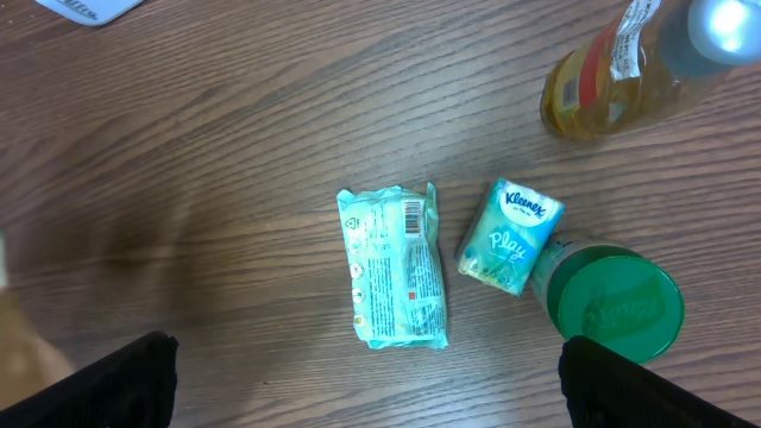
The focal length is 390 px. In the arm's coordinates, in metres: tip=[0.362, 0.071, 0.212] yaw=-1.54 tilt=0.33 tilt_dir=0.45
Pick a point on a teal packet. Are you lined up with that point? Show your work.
Teal packet: pixel (389, 215)
Spot straight below the gripper: (415, 226)
Gap right in the image ≈ -0.020 m
Gap up in the image ≈ 0.007 m
Image right, in the arm's axes = (cos(yaw), sin(yaw)) = (cos(-1.54), sin(-1.54)) = (0.031, -1.000)
Image up, in the arm's axes = (-sin(yaw), cos(yaw)) = (1.000, 0.031)
Move = gap right · image right + gap up · image up = -0.020 · (0.031, -1.000) + 0.007 · (1.000, 0.031) = (0.006, 0.020) m
New position = tip + move = (0.362, 0.071) + (0.006, 0.020) = (0.368, 0.091) m
Length of the move = √(0.006² + 0.020²) = 0.021 m
Lined up (within 0.02 m)? 0.021 ≥ 0.02, so no
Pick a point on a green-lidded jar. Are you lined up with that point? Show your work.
Green-lidded jar: pixel (609, 296)
Spot straight below the gripper: (415, 226)
Gap right in the image ≈ 0.111 m
Gap up in the image ≈ -0.027 m
Image right, in the arm's axes = (cos(yaw), sin(yaw)) = (cos(-1.54), sin(-1.54)) = (0.031, -1.000)
Image up, in the arm's axes = (-sin(yaw), cos(yaw)) = (1.000, 0.031)
Move = gap right · image right + gap up · image up = 0.111 · (0.031, -1.000) + (-0.027) · (1.000, 0.031) = (-0.024, -0.112) m
New position = tip + move = (0.362, 0.071) + (-0.024, -0.112) = (0.338, -0.041) m
Length of the move = √((-0.024)² + (-0.112)²) = 0.115 m
Lined up (within 0.02 m)? 0.115 ≥ 0.02, so no
